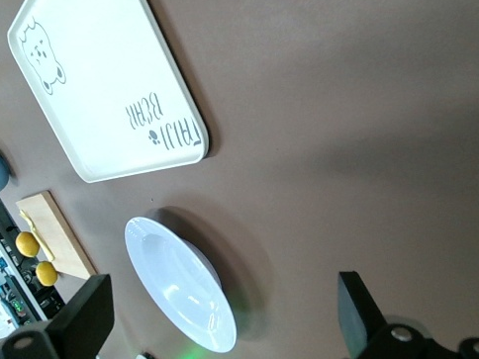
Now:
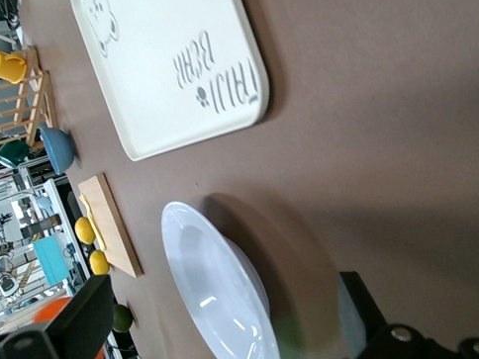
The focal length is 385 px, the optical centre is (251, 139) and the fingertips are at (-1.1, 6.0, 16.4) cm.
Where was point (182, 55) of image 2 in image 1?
[134, 106]
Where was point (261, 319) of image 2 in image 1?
[216, 295]
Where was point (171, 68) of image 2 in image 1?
[124, 114]
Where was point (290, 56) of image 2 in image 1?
[221, 117]
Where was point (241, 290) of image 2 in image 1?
[198, 276]
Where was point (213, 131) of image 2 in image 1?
[165, 163]
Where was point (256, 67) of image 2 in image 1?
[198, 125]
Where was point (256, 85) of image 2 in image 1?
[199, 134]
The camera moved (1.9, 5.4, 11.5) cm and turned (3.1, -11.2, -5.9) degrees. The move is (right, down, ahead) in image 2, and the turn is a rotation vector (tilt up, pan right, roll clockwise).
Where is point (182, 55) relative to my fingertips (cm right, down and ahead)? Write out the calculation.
In image 1: (134, 106)
Lens distortion: small
Corrected for the turn = (134, 106) rotated by (-3.1, 11.2, 5.9) degrees = (215, 120)
Parallax in y = 120 − 55 = 65 px
Pixels from centre = 120 − 139 = -19 px
Depth = (focal length × move down − pixels from centre × move ahead) / parallax = (385 × 5.4 − (-19) × 11.5) / 65 = (2079 − (-218.5)) / 65 = 2297.5 / 65 = 35.3 cm
Right of the camera = (x − centre x) × depth / focal length = (182 − 251) × 35.3 / 385 = -6.3 cm
Down from the camera = (y − centre y) × depth / focal length = (55 − 139) × 35.3 / 385 = -7.7 cm
From the fingertips = (right, down, depth) − fingertips = (-6.3, -7.7, 35.3) − (-1.1, 6.0, 16.4) = (-5.2, -13.7, 18.9) cm
Between the fingers? no
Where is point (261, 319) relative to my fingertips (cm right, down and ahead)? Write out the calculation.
In image 1: (216, 295)
Lens distortion: small, but the shift is too small to rely on once the turn is undone
Depth ≈ 33.3 cm
Right of the camera ≈ 0.8 cm
Down from the camera ≈ 15.8 cm
From the fingertips = (right, down, depth) − fingertips = (0.8, 15.8, 33.3) − (-1.1, 6.0, 16.4) = (1.9, 9.8, 16.9) cm
Between the fingers? no
